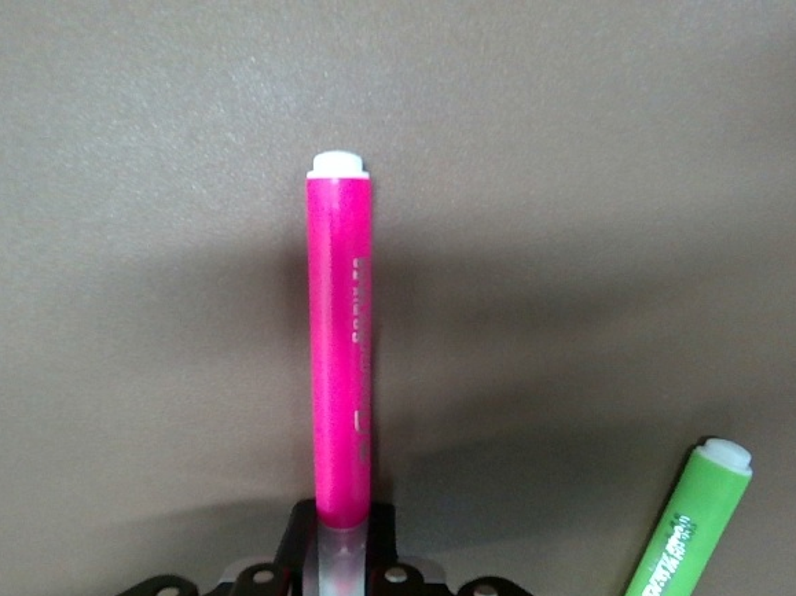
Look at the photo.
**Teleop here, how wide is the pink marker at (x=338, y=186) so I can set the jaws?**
1.4cm

